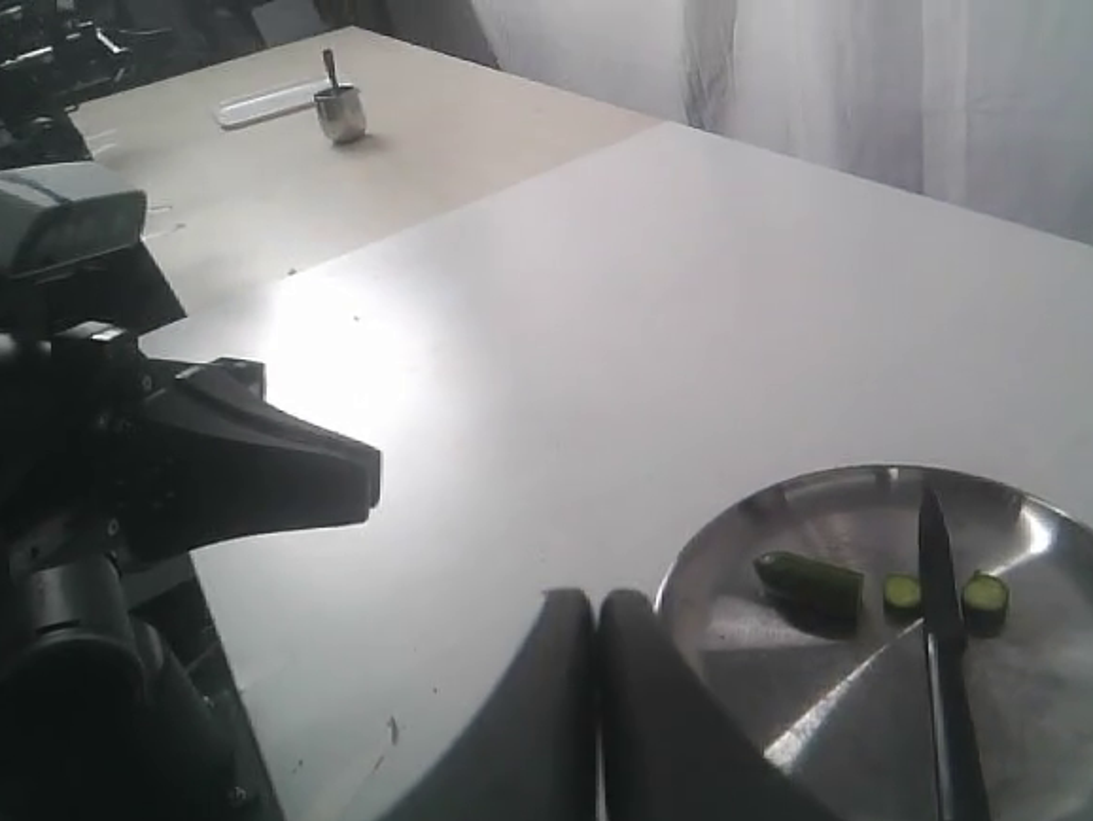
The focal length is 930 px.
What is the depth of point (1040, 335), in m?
0.74
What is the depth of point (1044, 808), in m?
0.41
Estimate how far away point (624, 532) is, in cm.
62.8
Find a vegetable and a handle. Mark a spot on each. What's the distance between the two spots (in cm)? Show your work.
Vegetable: at (986, 594), depth ≈ 49.9 cm
Handle: at (965, 814), depth ≈ 39.7 cm
Difference across the image ≈ 9.0 cm
Depth difference = 49.9 − 39.7 = 10.2 cm
Straight-line distance = √(difference across the image² + depth difference²) = √(9.0² + 10.2²) = 13.6 cm
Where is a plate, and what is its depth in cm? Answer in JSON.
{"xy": [1075, 689], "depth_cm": 45.7}
